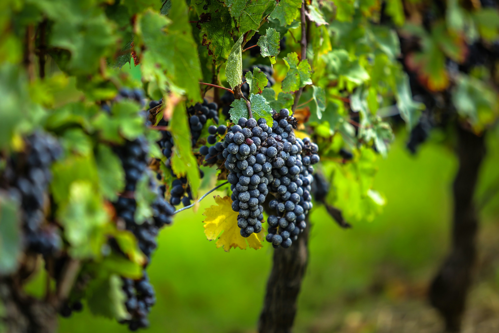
For this image, determine the depth of the green grape leaf at x=170, y=51. Reply in plain English. Estimated at 0.566 m.
Check the photo: how much farther is the grape bunch at x=289, y=180 than the surface at x=126, y=114? Reply in plain English. That's about 0.131 m.
So is the yellow grape leaf at x=228, y=226 further from the camera than 0.3 m, would you say? (Y/N) Y
How far is the surface at x=33, y=244 from me, looking through this camera? Reply in plain English. About 0.487 m from the camera.
What's the camera's distance to the surface at x=282, y=274? Reply in plain English. Around 0.922 m.
